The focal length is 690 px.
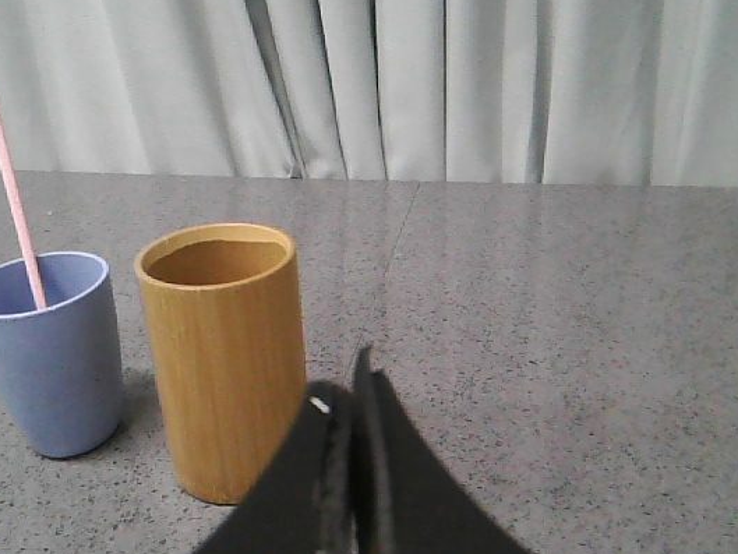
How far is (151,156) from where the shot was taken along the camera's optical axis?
871 millimetres

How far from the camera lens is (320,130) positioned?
0.804 meters

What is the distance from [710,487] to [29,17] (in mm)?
866

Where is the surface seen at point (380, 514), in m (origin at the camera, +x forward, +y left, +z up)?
(0.077, -0.001, -0.026)

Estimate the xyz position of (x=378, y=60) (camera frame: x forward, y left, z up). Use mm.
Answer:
(769, -11, 245)

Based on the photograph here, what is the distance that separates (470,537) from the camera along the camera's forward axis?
71 mm

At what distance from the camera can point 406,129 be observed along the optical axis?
31.03 inches

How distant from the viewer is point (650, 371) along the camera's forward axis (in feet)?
1.530

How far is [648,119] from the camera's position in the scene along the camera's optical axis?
2.456 ft

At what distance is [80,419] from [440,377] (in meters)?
0.226

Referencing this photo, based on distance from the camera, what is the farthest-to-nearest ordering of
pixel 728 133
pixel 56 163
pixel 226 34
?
1. pixel 56 163
2. pixel 226 34
3. pixel 728 133

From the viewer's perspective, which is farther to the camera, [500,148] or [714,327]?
[500,148]

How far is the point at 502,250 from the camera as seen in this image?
638mm

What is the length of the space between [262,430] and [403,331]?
0.613 ft

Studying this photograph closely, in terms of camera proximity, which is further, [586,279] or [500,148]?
[500,148]

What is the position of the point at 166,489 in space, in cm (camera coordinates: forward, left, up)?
(38.2, 11.2, -11.7)

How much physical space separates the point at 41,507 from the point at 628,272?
1.535 feet

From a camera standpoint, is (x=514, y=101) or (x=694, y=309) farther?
(x=514, y=101)

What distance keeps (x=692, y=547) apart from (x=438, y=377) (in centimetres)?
17.6

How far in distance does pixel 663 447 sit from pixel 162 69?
673 mm

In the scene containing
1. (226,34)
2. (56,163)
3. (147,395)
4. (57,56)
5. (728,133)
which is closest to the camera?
(147,395)

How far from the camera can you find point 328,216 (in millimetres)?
725

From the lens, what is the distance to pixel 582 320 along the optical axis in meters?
0.526
